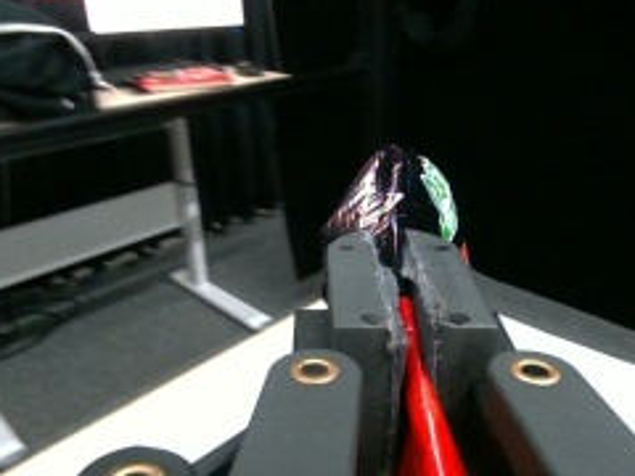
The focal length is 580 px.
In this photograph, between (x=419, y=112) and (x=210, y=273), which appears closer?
(x=419, y=112)

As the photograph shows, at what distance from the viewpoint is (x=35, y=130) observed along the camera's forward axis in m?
1.00

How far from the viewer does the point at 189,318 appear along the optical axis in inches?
71.33

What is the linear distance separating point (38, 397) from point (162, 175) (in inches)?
35.12

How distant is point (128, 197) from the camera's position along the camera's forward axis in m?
1.75

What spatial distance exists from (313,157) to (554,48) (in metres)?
0.66

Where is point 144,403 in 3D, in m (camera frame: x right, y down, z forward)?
(-0.146, 0.140, 0.489)

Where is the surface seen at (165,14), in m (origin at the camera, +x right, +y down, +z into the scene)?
(-0.422, -0.622, 1.616)

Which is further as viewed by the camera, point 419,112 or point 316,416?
point 419,112

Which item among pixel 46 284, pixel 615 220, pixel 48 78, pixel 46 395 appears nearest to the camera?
pixel 48 78

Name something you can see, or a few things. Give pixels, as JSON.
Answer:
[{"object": "red foil", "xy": [422, 469]}]

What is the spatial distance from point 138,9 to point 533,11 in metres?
1.01

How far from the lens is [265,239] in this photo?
2.35 meters

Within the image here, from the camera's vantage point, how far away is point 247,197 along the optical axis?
248.1 cm

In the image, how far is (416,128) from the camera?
1596mm

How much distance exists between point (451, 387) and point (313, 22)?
148.0 centimetres

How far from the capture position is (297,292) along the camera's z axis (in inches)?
76.76

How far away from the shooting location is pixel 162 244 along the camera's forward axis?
7.556ft
